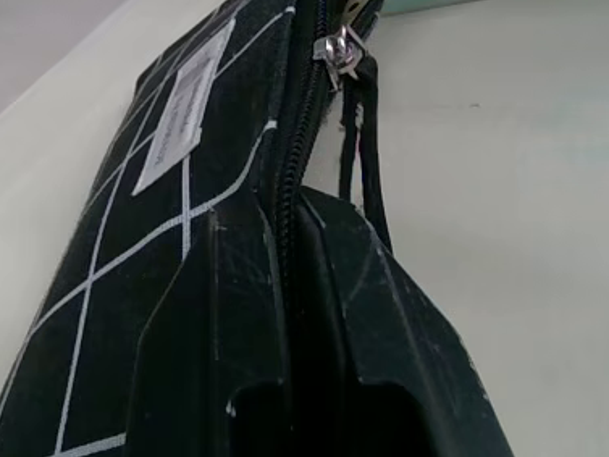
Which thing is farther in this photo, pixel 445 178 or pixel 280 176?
pixel 445 178

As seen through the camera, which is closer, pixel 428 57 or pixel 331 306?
pixel 331 306

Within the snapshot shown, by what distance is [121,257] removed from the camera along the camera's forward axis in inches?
5.44

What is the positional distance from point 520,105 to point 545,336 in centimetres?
9.3

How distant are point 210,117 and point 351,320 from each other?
0.275ft

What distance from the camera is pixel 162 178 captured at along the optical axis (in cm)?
14.4

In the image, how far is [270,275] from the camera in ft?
0.234

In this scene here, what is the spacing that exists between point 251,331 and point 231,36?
112 millimetres

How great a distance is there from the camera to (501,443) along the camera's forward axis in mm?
65

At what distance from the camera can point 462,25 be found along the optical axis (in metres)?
0.266

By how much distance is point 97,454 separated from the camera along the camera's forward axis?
0.105m

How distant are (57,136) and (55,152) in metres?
0.013

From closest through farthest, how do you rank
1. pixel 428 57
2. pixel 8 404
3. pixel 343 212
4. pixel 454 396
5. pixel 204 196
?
pixel 454 396 < pixel 343 212 < pixel 204 196 < pixel 8 404 < pixel 428 57

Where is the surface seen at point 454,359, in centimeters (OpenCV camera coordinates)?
(1.6, 1.4, 7.0)

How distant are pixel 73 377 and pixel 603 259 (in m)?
0.134

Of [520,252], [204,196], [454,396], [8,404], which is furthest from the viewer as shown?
[520,252]

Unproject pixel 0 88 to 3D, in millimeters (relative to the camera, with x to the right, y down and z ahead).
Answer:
(-171, -80, 336)

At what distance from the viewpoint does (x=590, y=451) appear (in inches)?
5.60

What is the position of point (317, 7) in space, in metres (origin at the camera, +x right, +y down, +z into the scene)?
(0.003, -0.049, 0.138)

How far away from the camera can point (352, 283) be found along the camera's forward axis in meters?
0.072

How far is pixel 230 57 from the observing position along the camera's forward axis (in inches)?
5.92

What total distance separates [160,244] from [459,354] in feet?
0.235

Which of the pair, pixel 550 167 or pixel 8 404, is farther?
pixel 550 167
